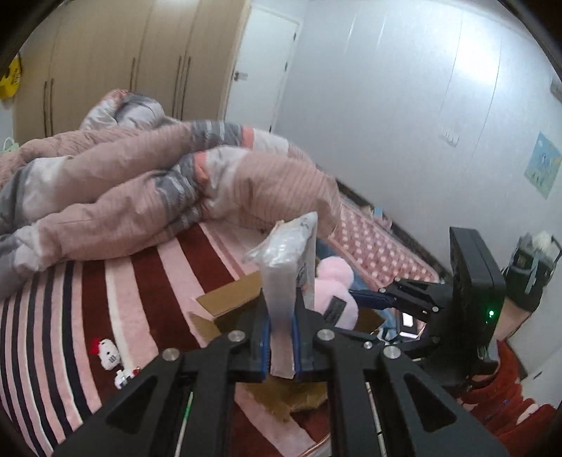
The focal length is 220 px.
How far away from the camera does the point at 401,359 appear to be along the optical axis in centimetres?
6.3

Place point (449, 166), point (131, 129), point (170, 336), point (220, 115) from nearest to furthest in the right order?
1. point (170, 336)
2. point (131, 129)
3. point (449, 166)
4. point (220, 115)

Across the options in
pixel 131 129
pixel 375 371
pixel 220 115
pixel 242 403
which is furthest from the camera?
pixel 220 115

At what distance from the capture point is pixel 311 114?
224.3 cm

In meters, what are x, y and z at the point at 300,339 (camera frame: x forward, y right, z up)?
(0.081, 0.008, -0.041)

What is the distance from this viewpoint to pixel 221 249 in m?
0.526

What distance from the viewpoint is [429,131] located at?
1.304 metres

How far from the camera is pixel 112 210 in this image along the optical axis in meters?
0.350

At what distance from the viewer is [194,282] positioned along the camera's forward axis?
1.402 ft

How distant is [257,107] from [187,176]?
251.3 cm

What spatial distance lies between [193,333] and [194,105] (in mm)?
1962

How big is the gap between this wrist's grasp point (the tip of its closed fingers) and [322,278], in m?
0.091

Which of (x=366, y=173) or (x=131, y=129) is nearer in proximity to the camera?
(x=131, y=129)

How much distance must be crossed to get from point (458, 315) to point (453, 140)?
5.954ft

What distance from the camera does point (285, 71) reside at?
2.262m

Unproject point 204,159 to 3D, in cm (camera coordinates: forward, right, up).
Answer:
(52.0, -20.2, 20.7)

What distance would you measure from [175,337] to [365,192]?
208.4 cm

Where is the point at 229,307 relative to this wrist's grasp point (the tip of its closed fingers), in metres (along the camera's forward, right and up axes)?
(0.148, -0.070, -0.060)

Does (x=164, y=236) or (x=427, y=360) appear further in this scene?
(x=164, y=236)

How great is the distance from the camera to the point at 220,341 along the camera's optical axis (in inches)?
3.04

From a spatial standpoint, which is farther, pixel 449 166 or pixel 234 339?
pixel 449 166

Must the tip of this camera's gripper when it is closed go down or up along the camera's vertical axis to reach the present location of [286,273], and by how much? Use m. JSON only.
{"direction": "up", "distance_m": 0.021}

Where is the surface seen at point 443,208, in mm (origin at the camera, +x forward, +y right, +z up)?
(1412, 1364, 248)

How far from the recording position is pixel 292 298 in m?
0.090

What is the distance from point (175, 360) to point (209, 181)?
51.4cm

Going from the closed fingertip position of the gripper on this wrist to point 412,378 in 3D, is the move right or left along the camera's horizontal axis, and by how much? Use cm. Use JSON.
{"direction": "right", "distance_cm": 4.7}

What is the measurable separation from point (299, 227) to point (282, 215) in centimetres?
37.6
